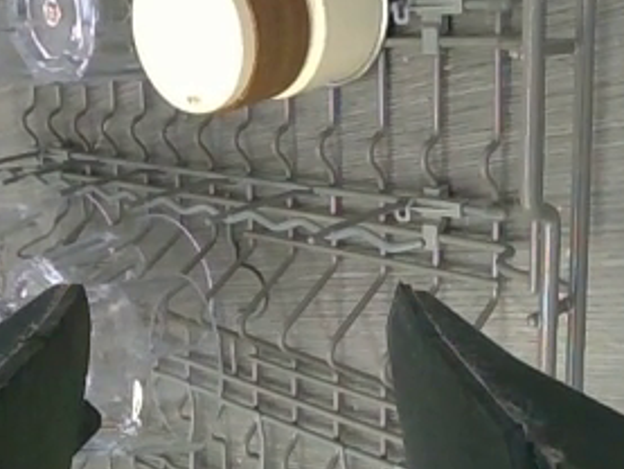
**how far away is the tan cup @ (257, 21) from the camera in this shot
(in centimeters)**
32

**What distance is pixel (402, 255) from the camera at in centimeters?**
41

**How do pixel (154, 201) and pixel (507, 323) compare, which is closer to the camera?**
pixel (507, 323)

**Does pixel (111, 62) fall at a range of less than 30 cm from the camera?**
No.

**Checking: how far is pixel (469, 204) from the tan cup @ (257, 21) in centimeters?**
12

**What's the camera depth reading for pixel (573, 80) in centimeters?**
34

